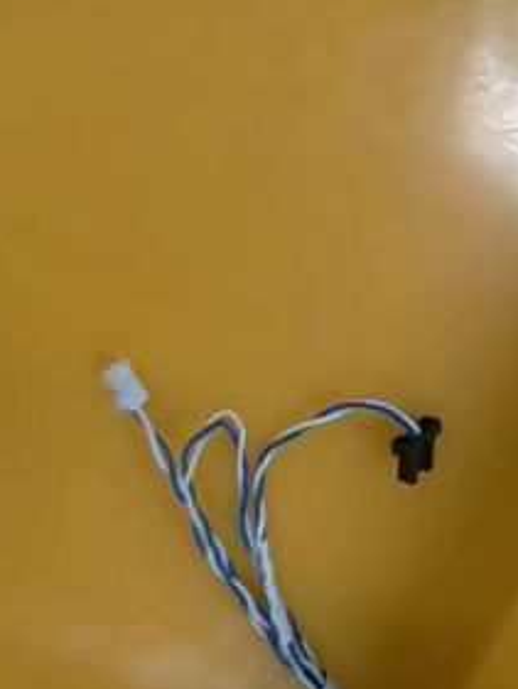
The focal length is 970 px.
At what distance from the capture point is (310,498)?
0.661 ft

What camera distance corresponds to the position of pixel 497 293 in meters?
0.194

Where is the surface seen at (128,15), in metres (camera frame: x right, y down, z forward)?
(-0.023, -0.059, 0.168)

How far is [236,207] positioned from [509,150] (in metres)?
0.054

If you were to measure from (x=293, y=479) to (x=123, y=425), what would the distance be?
36 mm

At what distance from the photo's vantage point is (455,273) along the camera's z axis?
0.628 feet

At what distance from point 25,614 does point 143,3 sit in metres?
0.123

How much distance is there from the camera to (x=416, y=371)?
0.196 metres

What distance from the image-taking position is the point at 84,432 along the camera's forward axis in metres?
0.190

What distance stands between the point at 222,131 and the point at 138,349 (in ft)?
0.146

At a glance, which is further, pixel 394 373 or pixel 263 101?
pixel 394 373

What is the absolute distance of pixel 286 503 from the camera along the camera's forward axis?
201mm

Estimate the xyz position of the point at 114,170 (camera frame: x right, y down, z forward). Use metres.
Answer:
(-0.027, -0.032, 0.176)

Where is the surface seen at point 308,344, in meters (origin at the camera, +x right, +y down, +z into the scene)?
(0.010, 0.000, 0.191)

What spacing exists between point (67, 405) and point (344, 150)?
0.237 ft

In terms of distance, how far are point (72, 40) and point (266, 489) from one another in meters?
0.095

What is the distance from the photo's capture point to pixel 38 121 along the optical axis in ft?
0.562

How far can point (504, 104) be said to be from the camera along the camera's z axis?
182 millimetres

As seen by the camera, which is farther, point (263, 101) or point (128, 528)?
point (128, 528)

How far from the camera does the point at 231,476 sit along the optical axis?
0.198 m
